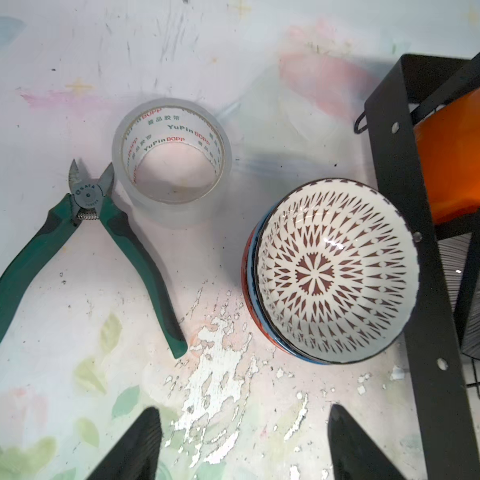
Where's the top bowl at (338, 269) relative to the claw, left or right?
right

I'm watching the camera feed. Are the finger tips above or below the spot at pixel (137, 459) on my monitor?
above

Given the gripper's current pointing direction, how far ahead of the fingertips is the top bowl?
about 135 millimetres

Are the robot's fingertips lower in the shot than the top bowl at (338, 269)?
yes

